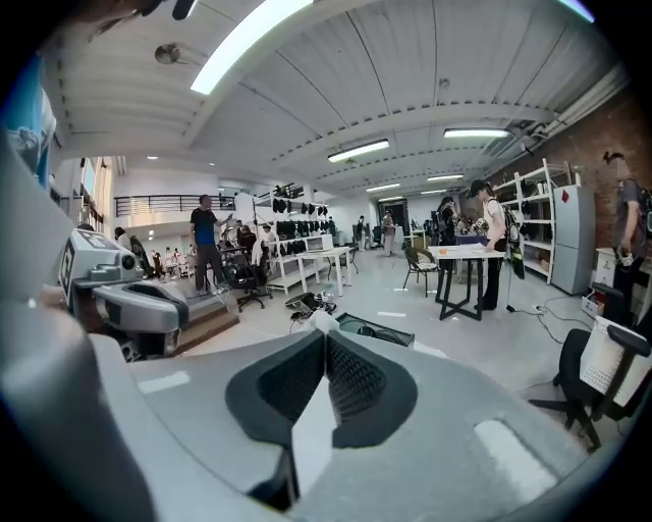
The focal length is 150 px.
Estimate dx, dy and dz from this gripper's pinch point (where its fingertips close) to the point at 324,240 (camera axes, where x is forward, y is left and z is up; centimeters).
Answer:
(248.3, 2.1, 31.3)

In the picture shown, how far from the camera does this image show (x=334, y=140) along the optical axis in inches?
95.48

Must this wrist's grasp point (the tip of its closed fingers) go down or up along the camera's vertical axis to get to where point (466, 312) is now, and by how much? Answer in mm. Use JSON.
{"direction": "down", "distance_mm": 593}

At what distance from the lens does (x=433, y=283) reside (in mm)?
2329

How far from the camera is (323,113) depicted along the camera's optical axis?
1.828m

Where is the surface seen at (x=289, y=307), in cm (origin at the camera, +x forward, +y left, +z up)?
(231.4, 56.9, -81.5)

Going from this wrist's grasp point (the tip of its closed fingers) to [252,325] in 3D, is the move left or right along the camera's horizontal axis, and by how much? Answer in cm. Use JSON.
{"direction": "left", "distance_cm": 99.3}

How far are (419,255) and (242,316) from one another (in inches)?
120.26

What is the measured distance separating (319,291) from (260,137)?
2.966 meters

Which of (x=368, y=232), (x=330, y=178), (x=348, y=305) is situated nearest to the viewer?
(x=348, y=305)

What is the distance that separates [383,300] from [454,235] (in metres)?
1.914

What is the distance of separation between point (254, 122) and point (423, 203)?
5.800 metres

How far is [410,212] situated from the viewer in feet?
17.512

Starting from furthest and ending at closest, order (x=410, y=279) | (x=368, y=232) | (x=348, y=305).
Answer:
1. (x=368, y=232)
2. (x=410, y=279)
3. (x=348, y=305)

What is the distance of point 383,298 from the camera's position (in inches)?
86.42

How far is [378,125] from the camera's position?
79.54 inches

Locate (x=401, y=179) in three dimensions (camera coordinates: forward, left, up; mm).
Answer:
(4830, -2686, 2677)

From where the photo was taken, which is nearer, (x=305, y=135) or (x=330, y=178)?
(x=305, y=135)

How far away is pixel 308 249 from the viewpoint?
108.80 inches

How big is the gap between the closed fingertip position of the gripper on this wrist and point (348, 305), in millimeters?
2175

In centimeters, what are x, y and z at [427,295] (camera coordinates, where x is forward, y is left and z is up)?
(200.8, -149.9, -58.8)

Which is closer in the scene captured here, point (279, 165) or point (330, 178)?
point (279, 165)

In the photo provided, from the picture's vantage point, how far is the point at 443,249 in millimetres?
1417

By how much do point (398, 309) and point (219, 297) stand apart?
294.7 cm

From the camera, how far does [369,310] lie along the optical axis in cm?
191.8

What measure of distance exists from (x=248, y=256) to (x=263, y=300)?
1.237m

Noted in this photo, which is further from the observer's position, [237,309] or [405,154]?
[405,154]
